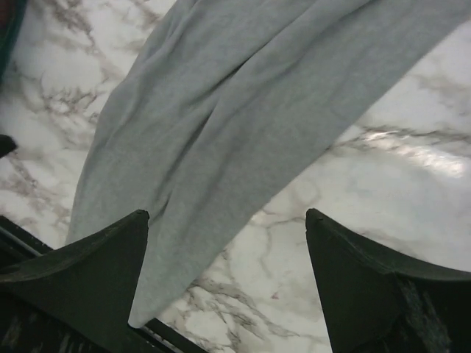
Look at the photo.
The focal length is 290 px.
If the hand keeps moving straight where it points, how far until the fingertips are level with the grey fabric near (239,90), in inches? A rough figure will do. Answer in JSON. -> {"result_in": 7}
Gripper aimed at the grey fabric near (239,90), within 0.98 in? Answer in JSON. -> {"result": false}
